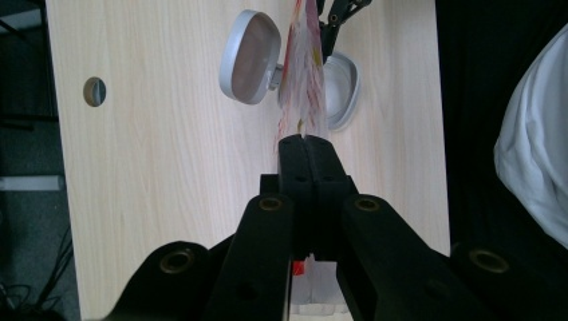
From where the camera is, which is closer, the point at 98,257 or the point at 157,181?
the point at 157,181

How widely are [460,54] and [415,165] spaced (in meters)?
0.181

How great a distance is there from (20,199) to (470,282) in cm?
192.4

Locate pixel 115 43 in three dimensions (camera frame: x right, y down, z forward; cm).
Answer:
(-26.8, -18.8, 46.1)

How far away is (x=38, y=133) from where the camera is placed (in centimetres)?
135.5

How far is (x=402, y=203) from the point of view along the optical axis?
36.2 centimetres

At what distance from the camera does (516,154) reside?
0.342m

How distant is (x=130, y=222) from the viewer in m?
0.475

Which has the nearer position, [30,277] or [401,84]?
[401,84]

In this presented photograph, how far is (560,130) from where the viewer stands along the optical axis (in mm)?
318

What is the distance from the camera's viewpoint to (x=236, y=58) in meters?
0.220

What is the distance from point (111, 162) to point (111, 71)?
0.148m

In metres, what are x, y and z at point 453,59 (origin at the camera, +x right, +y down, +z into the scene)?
(0.238, -0.142, 0.405)

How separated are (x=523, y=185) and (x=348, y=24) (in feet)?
0.942

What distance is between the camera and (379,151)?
0.365m

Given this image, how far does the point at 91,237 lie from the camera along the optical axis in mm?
500
